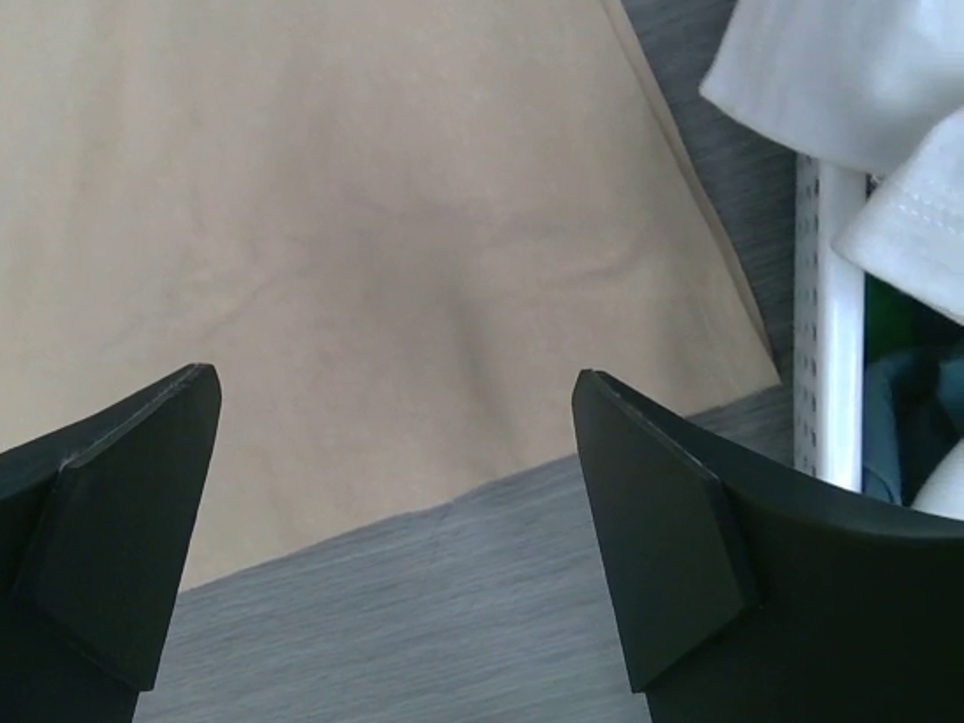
> Judging by the picture, is the gripper right of the white basket at (829, 190) or left of it?
left
> In a straight line, is the white cloth at (841, 58) more than 6.5 centimeters from where the gripper's fingertips are? Answer yes or no.
yes
> For moving the white basket at (829, 190) to the white cloth at (841, 58), state the direction in the image: up or down.
up
